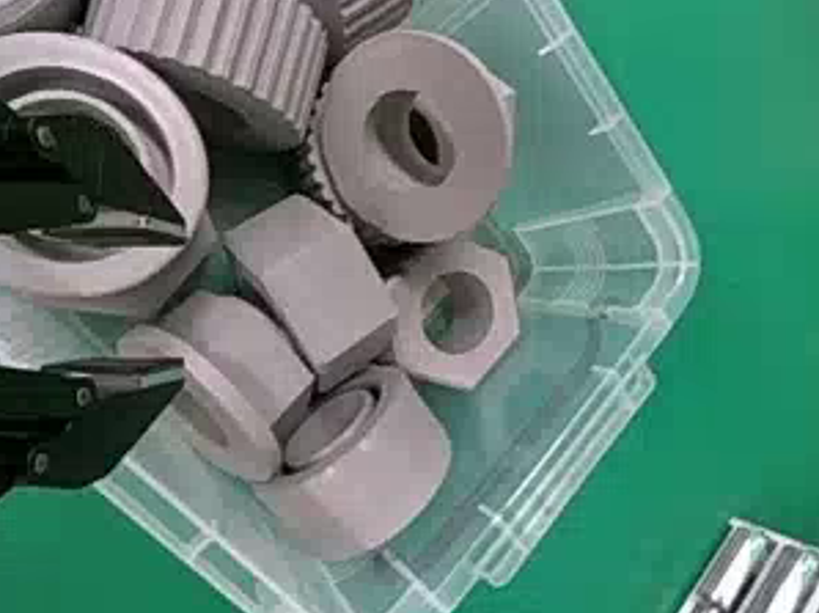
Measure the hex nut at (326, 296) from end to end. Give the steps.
Real span ≈ 9.5 cm
Endpoints: (268, 209), (370, 362)
Span in pixels = √((370 - 268)² + (362 - 209)²) = 184 px
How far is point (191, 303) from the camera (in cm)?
28.7
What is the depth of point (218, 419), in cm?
26.8
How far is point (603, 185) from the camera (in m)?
0.328
